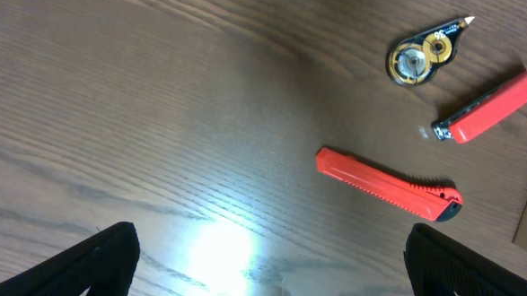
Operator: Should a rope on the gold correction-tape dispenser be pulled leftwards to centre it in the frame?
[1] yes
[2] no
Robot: [1] yes
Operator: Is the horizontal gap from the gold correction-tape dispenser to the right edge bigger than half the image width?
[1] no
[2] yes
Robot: [1] no
